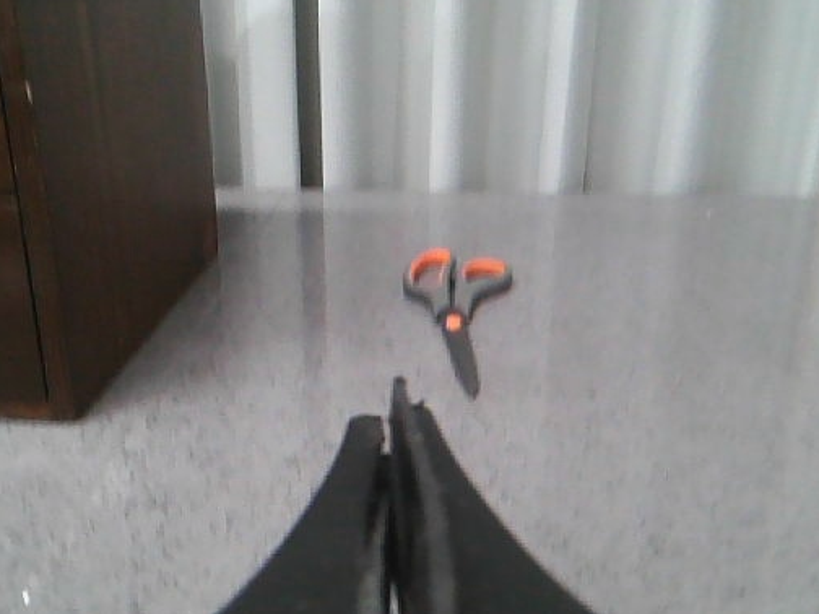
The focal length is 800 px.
How far laterally do the gripper fingers have to travel to be aligned with the scissors? Answer in cm. No need to be exact. Reply in plain English. Measured left/right from the fingertips, the scissors sits 4 cm right.
How much further along its pointing direction must the tool tip go to reach the level of the scissors? Answer in cm. No need to be exact. Reply in plain English. In the pointing direction, the distance still to close between the jaws and the scissors is 41 cm.
